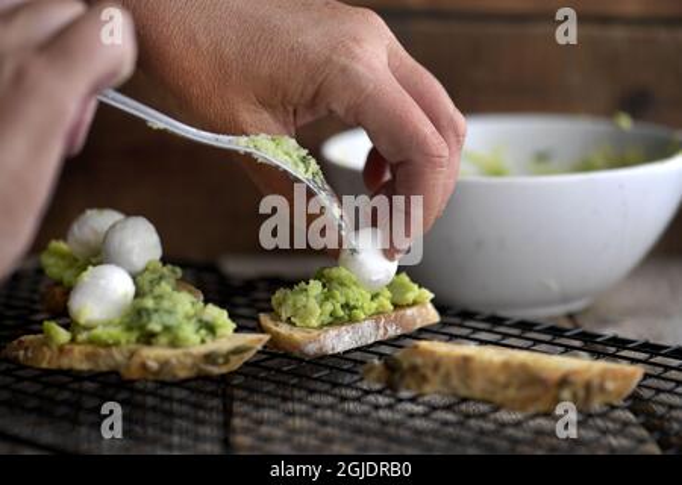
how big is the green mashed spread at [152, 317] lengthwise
~6.1 centimetres
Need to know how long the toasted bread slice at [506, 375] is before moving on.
~8.5 centimetres
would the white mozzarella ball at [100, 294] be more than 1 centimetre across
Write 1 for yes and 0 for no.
1
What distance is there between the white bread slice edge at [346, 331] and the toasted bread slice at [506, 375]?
~7.6 centimetres
